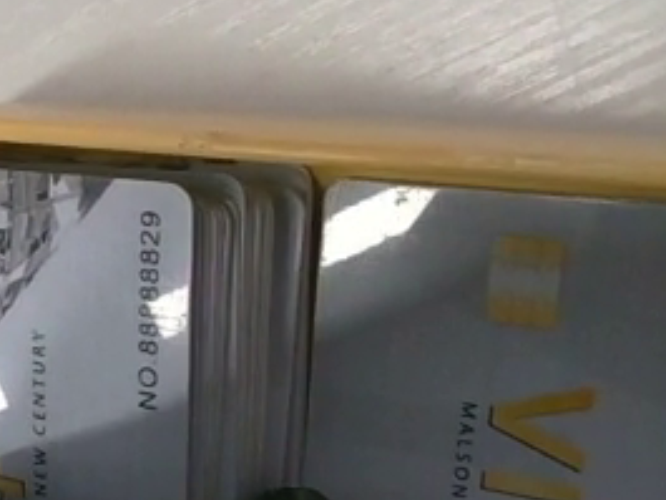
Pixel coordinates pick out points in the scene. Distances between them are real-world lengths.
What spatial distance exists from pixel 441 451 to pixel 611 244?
0.111 feet

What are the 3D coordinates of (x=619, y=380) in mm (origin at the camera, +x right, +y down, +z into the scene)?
(34, 16, 139)

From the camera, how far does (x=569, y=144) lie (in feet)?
0.447

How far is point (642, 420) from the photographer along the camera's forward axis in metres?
0.139

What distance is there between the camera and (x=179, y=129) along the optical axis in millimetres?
129

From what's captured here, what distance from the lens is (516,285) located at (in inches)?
5.53

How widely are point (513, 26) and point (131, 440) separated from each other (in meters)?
0.070

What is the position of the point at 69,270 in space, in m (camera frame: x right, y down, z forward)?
(-0.033, 0.002, 0.132)

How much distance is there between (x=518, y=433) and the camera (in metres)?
0.143

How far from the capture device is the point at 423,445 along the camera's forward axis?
14.6 centimetres

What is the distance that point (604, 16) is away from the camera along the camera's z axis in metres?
0.141

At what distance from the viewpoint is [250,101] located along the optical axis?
15.6cm

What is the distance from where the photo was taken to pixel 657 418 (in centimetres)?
13.8

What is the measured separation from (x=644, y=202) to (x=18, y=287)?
7.6 centimetres

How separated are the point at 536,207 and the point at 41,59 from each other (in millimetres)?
78

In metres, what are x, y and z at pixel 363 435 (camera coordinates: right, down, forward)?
(0.004, 0.025, 0.148)
